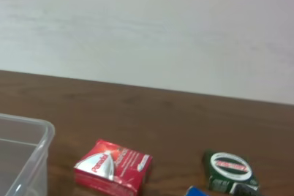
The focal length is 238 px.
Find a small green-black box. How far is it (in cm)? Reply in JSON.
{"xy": [231, 170], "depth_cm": 32.5}
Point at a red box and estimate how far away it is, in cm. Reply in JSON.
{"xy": [112, 169], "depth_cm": 29.8}
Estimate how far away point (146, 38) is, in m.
0.541
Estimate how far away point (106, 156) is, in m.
0.319
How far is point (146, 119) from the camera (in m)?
0.473
